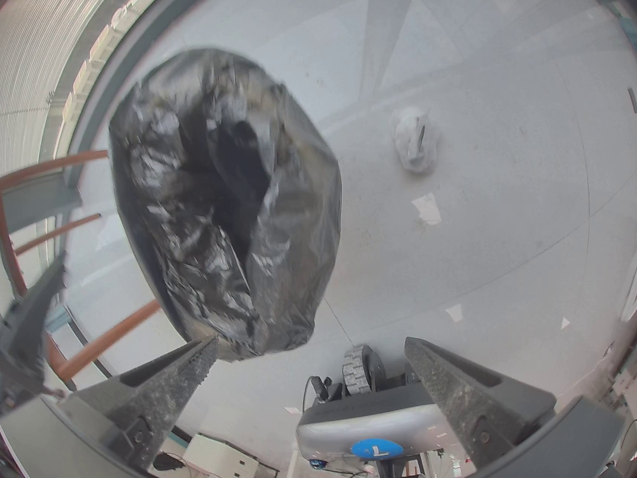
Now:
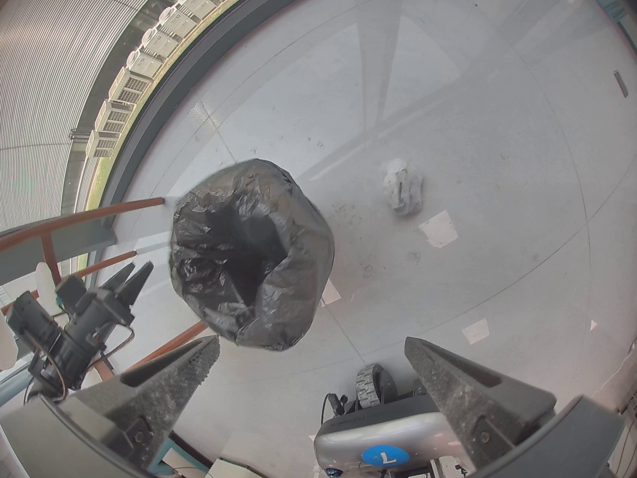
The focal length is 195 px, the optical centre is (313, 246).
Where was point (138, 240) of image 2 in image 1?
[104, 201]
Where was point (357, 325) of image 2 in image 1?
[346, 301]
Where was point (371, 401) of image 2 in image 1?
[360, 387]
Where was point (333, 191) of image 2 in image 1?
[332, 138]
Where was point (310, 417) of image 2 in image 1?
[289, 394]
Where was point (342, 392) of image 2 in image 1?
[325, 373]
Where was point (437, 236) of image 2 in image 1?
[446, 204]
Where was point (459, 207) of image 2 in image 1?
[473, 175]
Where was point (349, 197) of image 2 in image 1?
[350, 147]
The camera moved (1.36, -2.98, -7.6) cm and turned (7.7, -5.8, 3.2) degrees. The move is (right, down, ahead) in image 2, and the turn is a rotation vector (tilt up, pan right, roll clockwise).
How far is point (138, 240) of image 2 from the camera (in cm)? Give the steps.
Match in image 1: (104, 201)
Lens distortion: too large to triangulate
Depth by eye ≈ 63.6 cm
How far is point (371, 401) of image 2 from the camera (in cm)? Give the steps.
Match in image 1: (360, 387)
Lens distortion: too large to triangulate
Depth by eye ≈ 38.9 cm
